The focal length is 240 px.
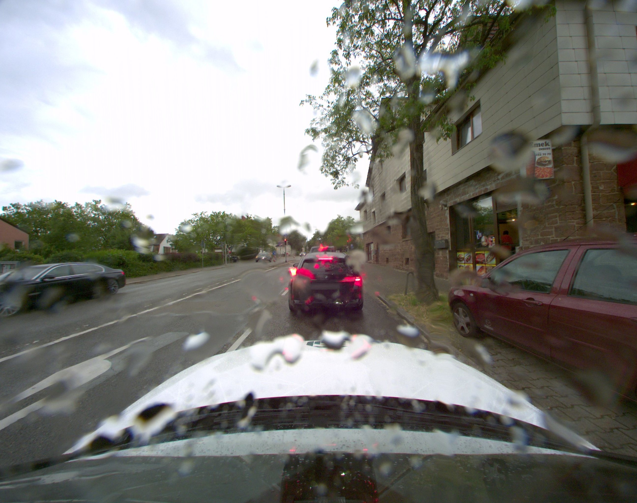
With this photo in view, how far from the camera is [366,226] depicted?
80.0 feet

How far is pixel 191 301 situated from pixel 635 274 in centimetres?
880

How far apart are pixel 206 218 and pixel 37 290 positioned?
169 ft

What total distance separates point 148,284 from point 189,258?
13778mm

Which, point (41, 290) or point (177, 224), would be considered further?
point (177, 224)

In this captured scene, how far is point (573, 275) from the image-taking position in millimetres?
2299

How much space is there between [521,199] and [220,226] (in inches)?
2179

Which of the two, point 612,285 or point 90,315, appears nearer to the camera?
point 612,285

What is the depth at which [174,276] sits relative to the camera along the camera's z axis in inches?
748

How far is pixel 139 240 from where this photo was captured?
39310mm

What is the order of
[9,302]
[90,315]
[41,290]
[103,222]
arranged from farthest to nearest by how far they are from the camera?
[103,222], [41,290], [9,302], [90,315]

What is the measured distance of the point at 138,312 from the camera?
628 centimetres

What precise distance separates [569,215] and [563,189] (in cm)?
59

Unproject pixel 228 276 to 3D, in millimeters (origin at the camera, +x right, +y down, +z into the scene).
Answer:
(-6101, 1715, 15365)

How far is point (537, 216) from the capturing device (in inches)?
234

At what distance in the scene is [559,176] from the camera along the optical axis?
5336 millimetres

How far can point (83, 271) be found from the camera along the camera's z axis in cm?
930

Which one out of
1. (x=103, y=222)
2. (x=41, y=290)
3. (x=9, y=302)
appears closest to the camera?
(x=9, y=302)

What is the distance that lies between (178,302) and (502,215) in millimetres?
11916

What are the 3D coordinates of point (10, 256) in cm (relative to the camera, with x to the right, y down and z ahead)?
(-2140, 46, 1633)

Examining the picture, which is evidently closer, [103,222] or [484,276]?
[484,276]

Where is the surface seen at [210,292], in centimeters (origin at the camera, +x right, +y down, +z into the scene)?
(-423, 160, 900)

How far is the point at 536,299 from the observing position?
2489 mm
